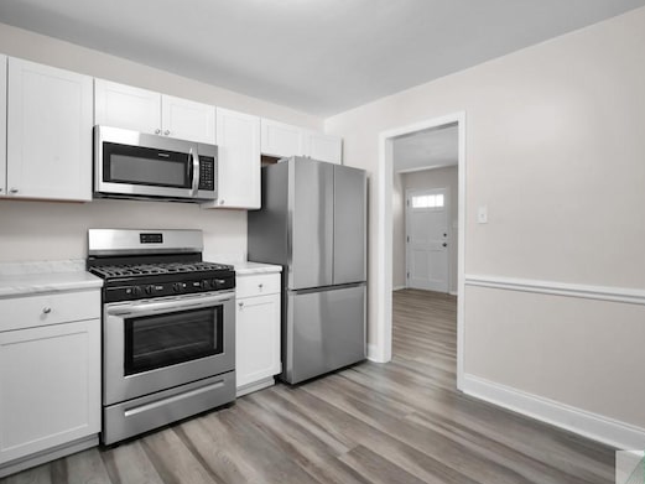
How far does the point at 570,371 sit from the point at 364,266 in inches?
71.9

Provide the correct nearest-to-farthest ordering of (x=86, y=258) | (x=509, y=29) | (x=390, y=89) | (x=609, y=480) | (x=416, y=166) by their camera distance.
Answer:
1. (x=609, y=480)
2. (x=509, y=29)
3. (x=86, y=258)
4. (x=390, y=89)
5. (x=416, y=166)

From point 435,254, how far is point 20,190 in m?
6.67

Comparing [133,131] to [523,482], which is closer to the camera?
[523,482]

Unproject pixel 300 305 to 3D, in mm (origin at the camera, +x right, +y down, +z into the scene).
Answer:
(-174, 526, 2949)

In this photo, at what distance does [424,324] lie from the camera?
4.75 m

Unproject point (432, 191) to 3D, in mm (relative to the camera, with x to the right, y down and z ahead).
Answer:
(2411, -1101, 7448)

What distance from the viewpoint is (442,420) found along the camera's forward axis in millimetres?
2363

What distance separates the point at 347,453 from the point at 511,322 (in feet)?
4.95

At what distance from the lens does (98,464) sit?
6.59 feet

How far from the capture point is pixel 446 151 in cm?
592

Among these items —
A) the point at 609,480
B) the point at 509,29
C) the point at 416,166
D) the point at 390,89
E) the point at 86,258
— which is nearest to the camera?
the point at 609,480

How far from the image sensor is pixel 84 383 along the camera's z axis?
6.89 ft

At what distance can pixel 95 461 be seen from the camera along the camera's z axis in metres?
2.04

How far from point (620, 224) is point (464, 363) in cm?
149

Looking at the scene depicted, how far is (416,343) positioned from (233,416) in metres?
2.27

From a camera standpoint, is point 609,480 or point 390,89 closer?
point 609,480

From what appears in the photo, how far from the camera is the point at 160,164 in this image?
2595 millimetres

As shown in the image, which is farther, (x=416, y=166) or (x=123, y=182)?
(x=416, y=166)

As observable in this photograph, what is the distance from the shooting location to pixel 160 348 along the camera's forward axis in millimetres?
2359

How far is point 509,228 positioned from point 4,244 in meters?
3.42

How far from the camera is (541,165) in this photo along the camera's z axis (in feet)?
7.78

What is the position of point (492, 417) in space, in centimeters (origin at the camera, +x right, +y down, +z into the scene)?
(119, 123, 239)
